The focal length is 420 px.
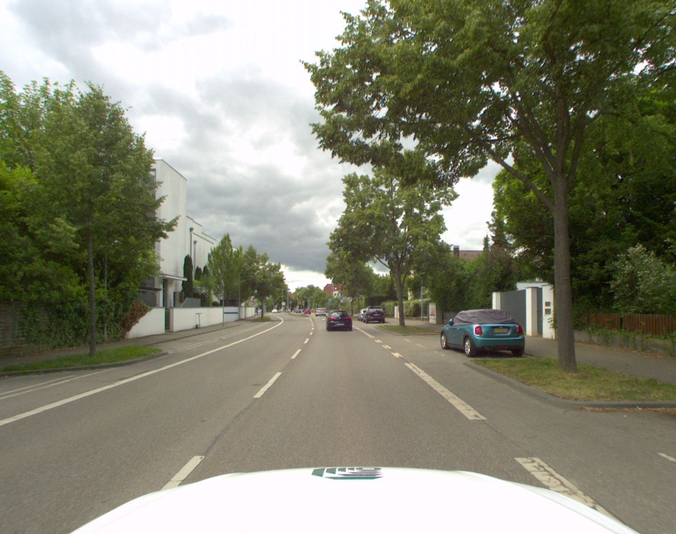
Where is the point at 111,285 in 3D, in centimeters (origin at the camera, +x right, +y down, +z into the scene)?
(-1068, 89, 2006)

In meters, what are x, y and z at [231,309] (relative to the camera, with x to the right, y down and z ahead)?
(-13.00, 5.18, 51.65)

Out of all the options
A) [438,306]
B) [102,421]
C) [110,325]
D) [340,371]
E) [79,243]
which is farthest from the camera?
[438,306]

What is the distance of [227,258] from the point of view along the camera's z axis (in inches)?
2029

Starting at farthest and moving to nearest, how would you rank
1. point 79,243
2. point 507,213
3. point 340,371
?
point 507,213, point 79,243, point 340,371

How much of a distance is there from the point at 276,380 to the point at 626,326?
10741 mm

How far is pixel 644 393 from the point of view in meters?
6.60

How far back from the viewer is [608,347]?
12725 mm

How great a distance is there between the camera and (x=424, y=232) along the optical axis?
993 inches

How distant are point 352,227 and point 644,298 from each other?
17302 mm

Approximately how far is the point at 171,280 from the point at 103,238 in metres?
21.9

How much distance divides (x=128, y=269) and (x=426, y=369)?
15.4 meters

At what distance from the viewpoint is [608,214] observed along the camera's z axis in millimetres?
14601

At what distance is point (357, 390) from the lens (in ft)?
25.0

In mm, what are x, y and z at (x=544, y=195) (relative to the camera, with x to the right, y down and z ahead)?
(4119, -1372, 8588)

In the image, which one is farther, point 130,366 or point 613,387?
point 130,366

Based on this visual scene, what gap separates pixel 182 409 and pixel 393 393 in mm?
3554

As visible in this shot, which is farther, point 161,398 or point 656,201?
point 656,201

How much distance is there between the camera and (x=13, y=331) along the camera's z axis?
13.7 meters

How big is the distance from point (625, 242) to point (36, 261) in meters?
19.6

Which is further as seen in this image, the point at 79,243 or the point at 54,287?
the point at 54,287

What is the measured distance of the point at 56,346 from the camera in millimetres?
15487

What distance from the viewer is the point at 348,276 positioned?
171 feet
